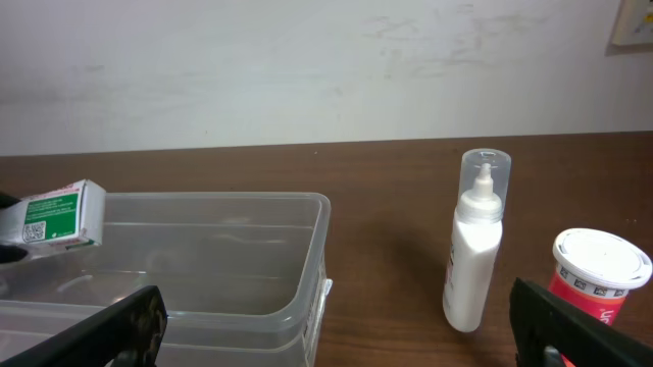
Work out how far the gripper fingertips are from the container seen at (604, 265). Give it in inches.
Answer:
6.9 inches
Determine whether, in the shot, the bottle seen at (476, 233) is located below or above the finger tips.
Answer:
above
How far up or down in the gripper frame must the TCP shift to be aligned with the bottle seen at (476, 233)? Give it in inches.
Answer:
down: 2.1 inches
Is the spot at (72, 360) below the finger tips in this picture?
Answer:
yes
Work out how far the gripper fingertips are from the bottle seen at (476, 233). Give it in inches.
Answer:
6.4 inches
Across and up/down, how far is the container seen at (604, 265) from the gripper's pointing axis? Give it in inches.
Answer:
right: 6.0 inches, down: 1.8 inches
